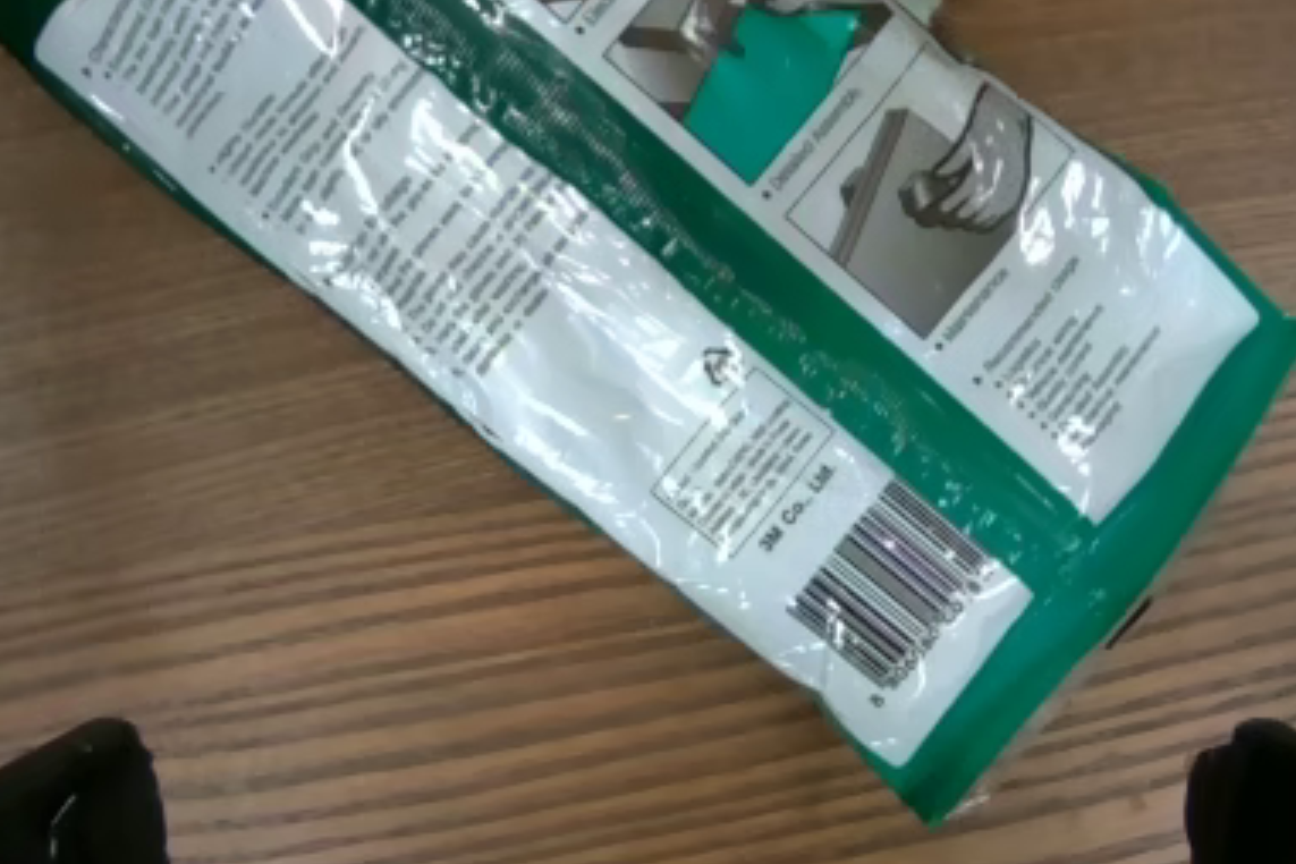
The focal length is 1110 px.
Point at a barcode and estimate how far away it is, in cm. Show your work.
Pixel: (889, 590)
Endpoints: (841, 652), (946, 522)
Span in pixels = √((946 - 841)² + (652 - 522)²) = 167 px
Actual span ≈ 3.5 cm
Distance from the camera = focal length × actual span / span in pixels = 1110 × 3.5 / 167 = 23.3 cm
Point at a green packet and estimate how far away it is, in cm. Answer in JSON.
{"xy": [862, 345], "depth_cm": 22.4}
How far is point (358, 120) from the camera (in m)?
0.217
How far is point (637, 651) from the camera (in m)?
0.256
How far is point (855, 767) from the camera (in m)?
0.262
